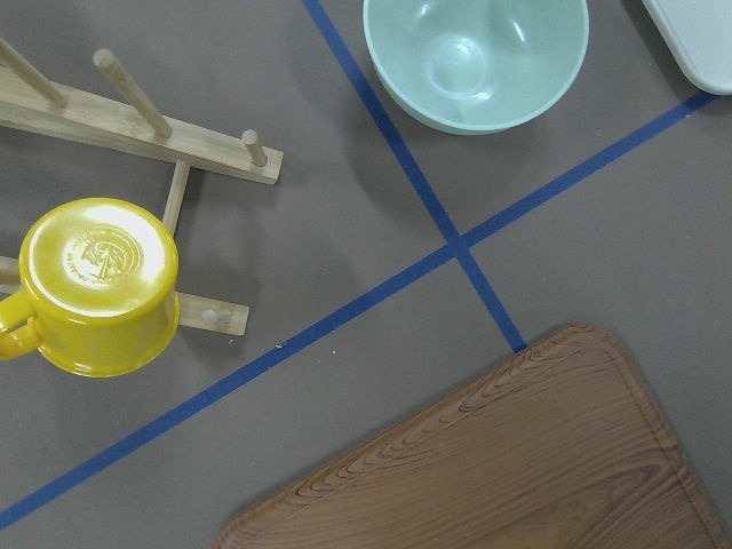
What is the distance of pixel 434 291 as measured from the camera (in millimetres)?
351

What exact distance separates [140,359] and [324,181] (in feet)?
0.518

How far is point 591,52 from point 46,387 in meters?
0.425

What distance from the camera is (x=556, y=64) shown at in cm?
32.0

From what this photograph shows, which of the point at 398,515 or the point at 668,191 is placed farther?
the point at 668,191

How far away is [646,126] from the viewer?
36.9 centimetres

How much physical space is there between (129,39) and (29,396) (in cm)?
23.8

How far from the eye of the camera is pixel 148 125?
12.15 inches

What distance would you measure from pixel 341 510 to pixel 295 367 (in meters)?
0.091

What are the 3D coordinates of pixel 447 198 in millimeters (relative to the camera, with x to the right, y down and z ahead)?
(55, -53, 356)

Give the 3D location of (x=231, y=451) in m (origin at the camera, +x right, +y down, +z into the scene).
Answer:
(-0.085, 0.110, 0.335)

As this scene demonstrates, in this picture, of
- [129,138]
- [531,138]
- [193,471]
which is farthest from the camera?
[531,138]

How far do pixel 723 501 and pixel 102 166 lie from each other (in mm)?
467

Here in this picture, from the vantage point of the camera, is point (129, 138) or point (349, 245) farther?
point (349, 245)

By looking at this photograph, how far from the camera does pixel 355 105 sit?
1.167 ft

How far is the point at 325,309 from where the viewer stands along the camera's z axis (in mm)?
346

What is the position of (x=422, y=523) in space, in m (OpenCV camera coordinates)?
(0.035, 0.152, 0.327)

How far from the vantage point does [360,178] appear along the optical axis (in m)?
0.353

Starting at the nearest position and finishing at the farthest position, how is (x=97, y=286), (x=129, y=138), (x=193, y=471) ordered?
(x=97, y=286) < (x=129, y=138) < (x=193, y=471)

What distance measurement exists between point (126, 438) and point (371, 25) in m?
0.291

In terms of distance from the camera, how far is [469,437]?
13.10 inches

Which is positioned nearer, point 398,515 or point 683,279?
point 398,515

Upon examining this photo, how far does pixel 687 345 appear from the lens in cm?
36.0
